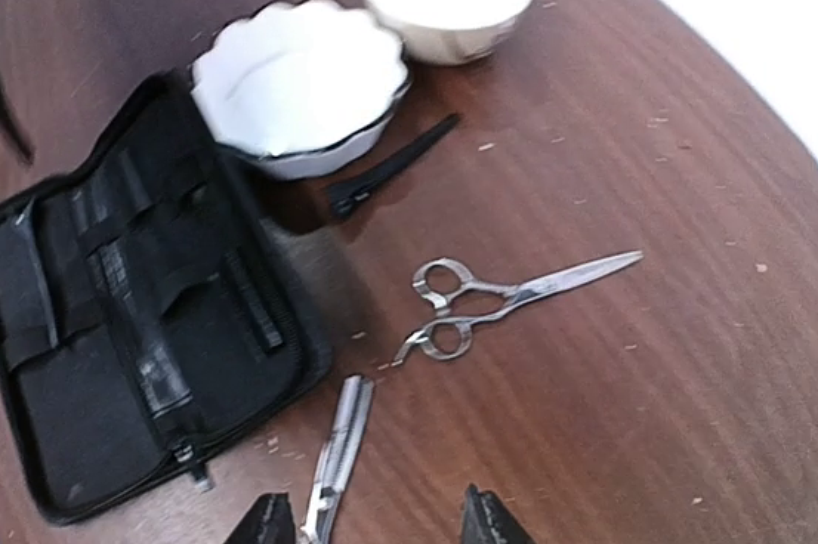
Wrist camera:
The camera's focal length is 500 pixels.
**Question:** To tow the black case at (151, 325) toward the nearer side edge of the picture, do you pull it left?
**Answer:** Yes

**Question:** Suppose a robot must pull the black case at (151, 325), not push it, so it lines up with the image centre. Which side of the black case at (151, 325) should the gripper hold, right or left?
**Answer:** Right

